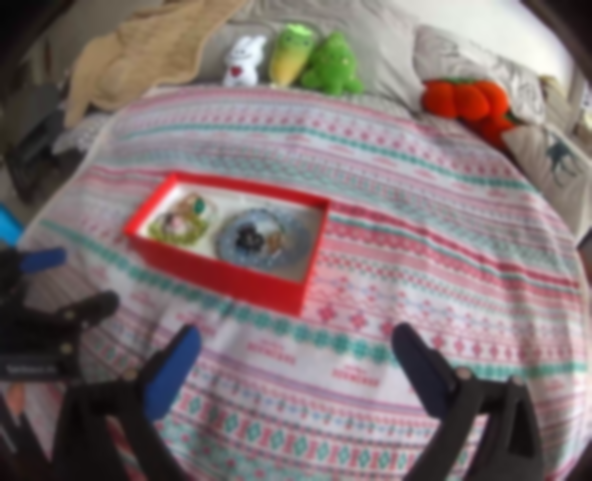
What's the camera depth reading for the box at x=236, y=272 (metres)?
0.15m
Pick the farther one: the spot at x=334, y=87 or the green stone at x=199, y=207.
the spot at x=334, y=87
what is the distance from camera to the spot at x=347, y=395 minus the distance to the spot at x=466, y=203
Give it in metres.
-0.12m
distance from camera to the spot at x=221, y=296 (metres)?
0.19m
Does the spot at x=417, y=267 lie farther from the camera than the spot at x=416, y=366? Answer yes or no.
yes
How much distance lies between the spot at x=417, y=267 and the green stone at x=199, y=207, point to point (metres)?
0.22m
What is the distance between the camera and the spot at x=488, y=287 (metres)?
0.20m
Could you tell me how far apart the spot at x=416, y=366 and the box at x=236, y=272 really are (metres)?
0.12m
